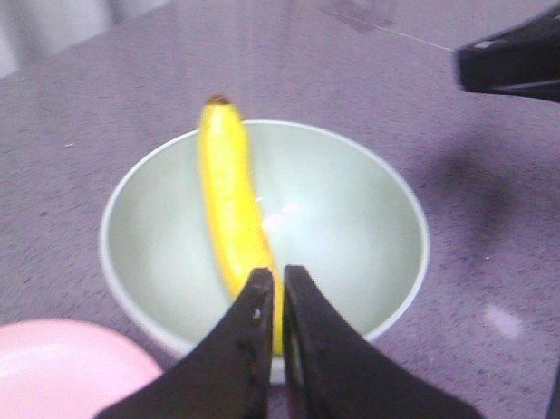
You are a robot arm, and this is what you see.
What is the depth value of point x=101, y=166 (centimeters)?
42.8 centimeters
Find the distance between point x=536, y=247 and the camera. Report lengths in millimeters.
403 millimeters
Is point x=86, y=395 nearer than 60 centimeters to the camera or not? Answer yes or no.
Yes
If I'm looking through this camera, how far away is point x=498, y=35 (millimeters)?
249 millimeters
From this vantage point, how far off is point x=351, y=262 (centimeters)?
33.8 centimeters
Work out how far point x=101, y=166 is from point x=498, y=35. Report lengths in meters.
0.347 meters
